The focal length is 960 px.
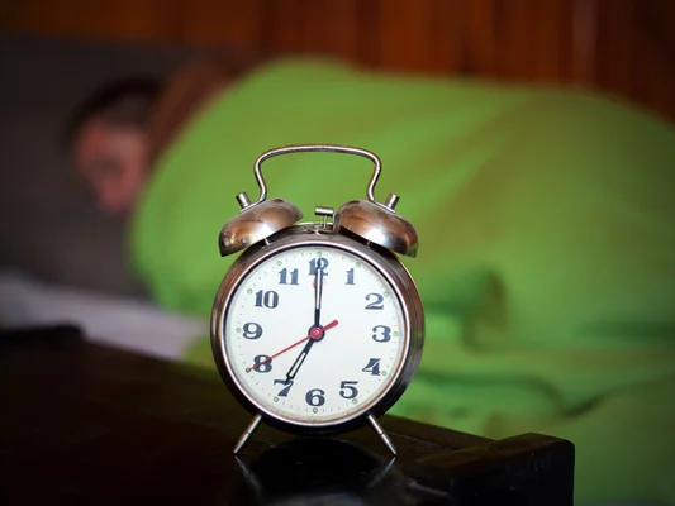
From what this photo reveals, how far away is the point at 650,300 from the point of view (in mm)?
1115

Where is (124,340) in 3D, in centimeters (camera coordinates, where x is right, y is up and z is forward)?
(-31, -13, 138)

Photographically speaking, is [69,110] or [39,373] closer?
[39,373]

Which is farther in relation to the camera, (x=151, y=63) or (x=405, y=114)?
(x=151, y=63)

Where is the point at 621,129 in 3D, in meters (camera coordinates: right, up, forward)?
(0.41, 0.18, 1.39)

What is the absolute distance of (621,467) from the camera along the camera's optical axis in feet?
2.77

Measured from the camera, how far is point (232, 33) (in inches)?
97.7

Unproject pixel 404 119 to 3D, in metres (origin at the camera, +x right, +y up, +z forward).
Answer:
(0.11, 0.21, 1.54)

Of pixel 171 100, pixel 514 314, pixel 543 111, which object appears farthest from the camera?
pixel 171 100

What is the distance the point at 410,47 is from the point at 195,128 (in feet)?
1.90

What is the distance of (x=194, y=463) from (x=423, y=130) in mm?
920

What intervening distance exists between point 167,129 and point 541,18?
76cm

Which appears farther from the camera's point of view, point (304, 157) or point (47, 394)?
point (304, 157)

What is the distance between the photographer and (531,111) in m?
1.43

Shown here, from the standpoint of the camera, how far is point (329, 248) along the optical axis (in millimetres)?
733

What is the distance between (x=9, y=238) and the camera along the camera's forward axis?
6.62ft

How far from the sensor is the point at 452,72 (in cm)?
205

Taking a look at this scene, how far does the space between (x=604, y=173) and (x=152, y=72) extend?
1.12 metres

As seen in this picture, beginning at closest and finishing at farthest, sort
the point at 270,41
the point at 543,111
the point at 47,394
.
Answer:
the point at 47,394, the point at 543,111, the point at 270,41

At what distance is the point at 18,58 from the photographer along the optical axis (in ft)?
6.95

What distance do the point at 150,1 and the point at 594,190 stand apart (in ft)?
5.70

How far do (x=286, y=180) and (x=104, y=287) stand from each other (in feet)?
1.76

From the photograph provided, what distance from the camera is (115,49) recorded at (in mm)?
2123
